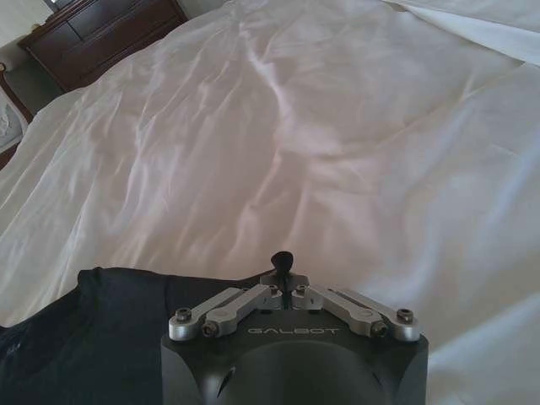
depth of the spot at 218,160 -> 44.4 cm
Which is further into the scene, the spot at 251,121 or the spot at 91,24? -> the spot at 91,24
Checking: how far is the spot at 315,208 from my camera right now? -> 31.7 cm
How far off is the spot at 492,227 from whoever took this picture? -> 21.9 cm
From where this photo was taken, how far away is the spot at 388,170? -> 29.3 cm
